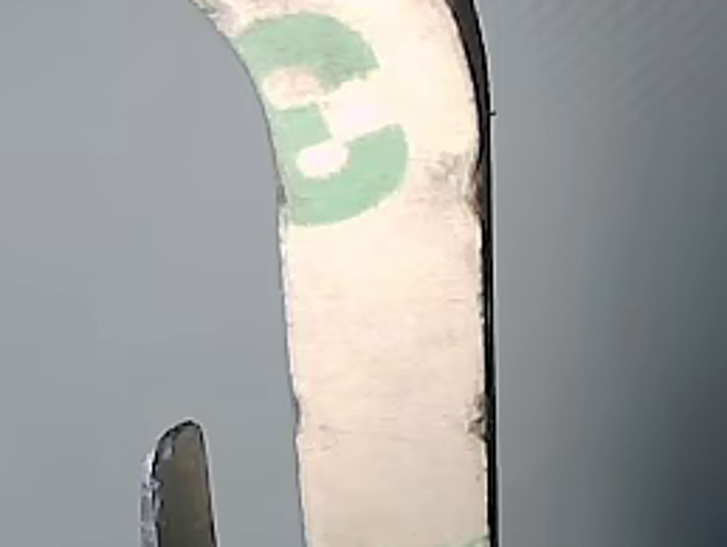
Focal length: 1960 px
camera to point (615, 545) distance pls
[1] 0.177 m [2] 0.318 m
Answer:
[1] 0.177 m
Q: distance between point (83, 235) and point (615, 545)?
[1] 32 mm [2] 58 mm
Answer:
[2] 58 mm
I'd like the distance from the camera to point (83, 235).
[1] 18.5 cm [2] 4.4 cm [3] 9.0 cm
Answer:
[1] 18.5 cm
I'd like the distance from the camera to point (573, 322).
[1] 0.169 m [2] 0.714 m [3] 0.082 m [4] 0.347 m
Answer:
[1] 0.169 m
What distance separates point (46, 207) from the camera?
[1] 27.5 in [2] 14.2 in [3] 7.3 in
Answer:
[3] 7.3 in
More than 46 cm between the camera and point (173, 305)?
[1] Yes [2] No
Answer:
[2] No
